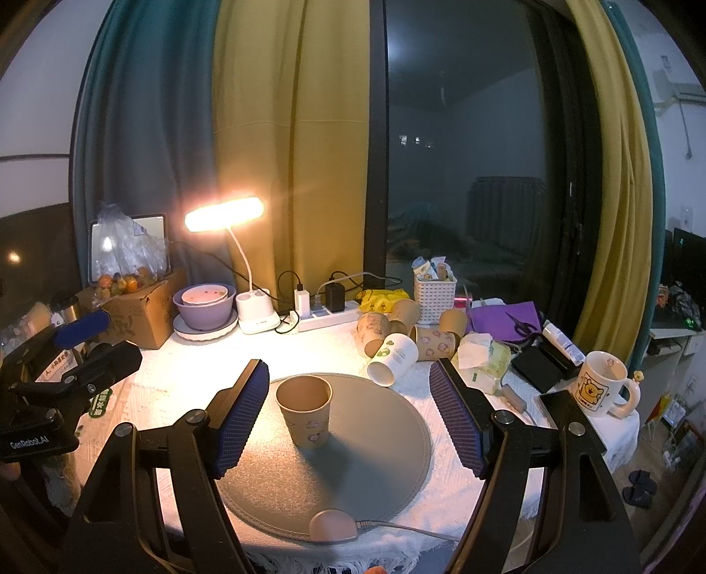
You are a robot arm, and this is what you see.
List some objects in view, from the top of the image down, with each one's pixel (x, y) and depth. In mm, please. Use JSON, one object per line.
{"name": "white woven basket", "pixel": [434, 298], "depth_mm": 644}
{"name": "white desk lamp", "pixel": [256, 313], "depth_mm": 654}
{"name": "brown paper cup", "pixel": [405, 314], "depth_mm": 609}
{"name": "cardboard box", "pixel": [144, 317], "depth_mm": 464}
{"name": "purple bowl", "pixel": [210, 317], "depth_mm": 567}
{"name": "white power strip", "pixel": [322, 318], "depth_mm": 659}
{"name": "brown paper cup", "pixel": [454, 321], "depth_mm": 553}
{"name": "brown paper cup", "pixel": [372, 328], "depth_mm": 538}
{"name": "black scissors", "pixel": [529, 333], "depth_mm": 519}
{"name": "brown paper cup", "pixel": [431, 344], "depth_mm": 488}
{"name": "white paper cup", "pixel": [398, 353], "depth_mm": 449}
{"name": "brown paper cup", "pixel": [304, 402], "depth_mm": 347}
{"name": "black smartphone", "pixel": [563, 409], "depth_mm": 312}
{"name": "round gray placemat", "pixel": [375, 458], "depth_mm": 302}

